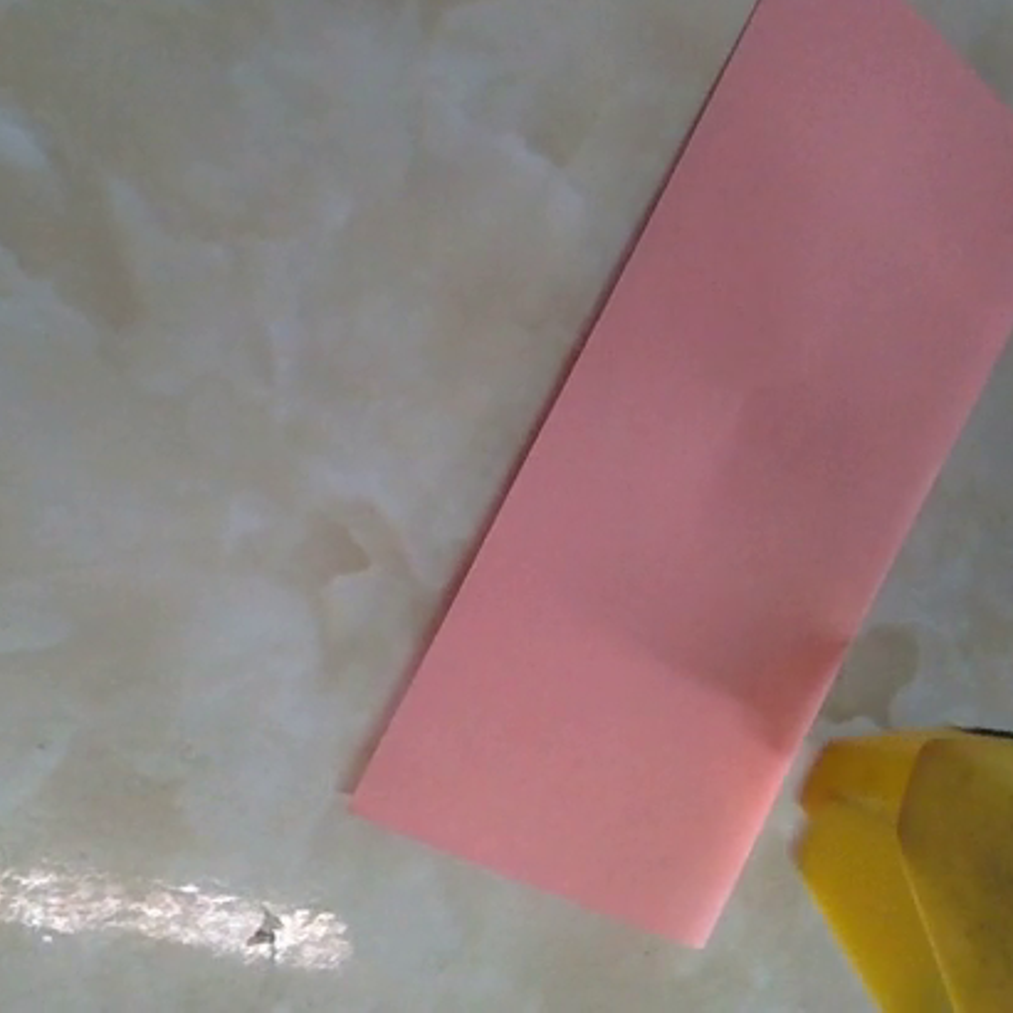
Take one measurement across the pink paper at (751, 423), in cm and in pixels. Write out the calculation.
Actual size ~ 20.5 cm
Edges: (523, 880), (943, 41)
Apparent size = sqrt((943 - 523)**2 + (880 - 41)**2) = 938 px
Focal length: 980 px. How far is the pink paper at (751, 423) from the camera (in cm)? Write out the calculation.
Depth = focal length * actual size / apparent size = 980 * 20.5 / 938 = 21.4 cm
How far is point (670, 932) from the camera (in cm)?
21.5
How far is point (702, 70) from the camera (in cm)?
18.6
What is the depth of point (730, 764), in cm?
21.7
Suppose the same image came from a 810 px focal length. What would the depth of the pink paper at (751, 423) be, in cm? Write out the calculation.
Depth = focal length * actual size / apparent size = 810 * 20.5 / 938 = 17.7 cm
